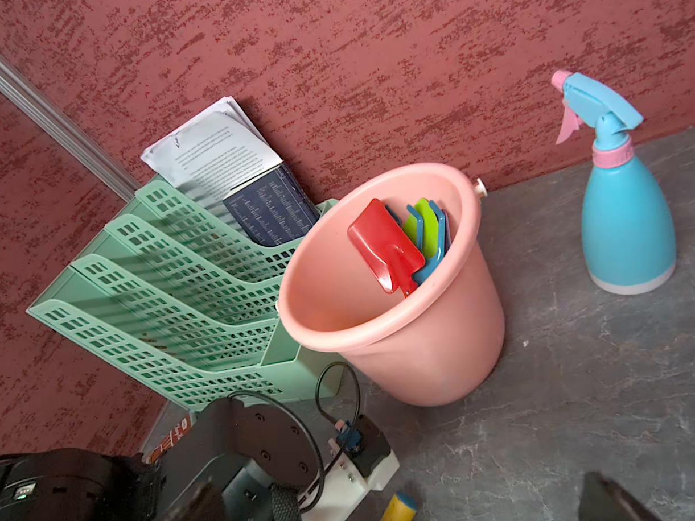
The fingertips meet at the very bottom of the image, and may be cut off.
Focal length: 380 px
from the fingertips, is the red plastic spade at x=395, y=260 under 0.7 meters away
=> Yes
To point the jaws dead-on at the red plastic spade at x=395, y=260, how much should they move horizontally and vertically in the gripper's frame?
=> Left: 0.006 meters and down: 0.084 meters
